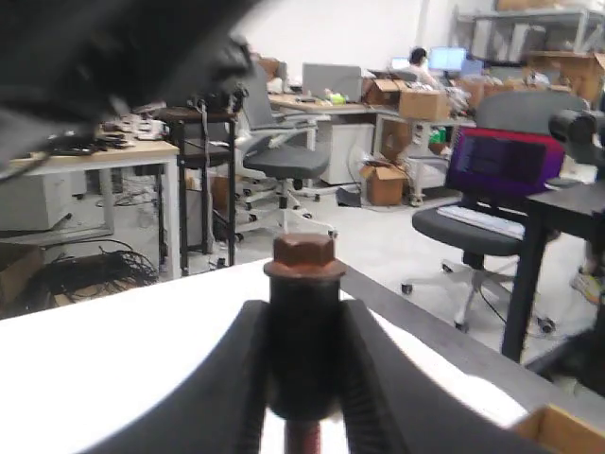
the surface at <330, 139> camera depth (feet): 12.3
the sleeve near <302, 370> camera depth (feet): 0.3
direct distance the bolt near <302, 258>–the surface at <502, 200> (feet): 7.2
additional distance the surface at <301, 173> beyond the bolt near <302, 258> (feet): 8.3
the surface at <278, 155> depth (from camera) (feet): 9.6
